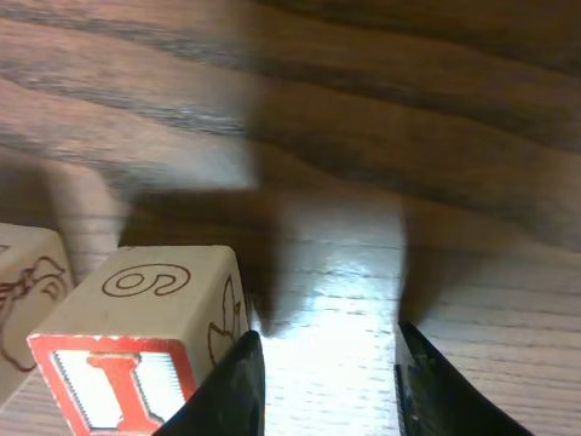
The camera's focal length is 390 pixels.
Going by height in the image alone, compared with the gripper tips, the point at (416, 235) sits higher.
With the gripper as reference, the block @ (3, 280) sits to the left.
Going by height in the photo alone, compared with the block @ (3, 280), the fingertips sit lower.
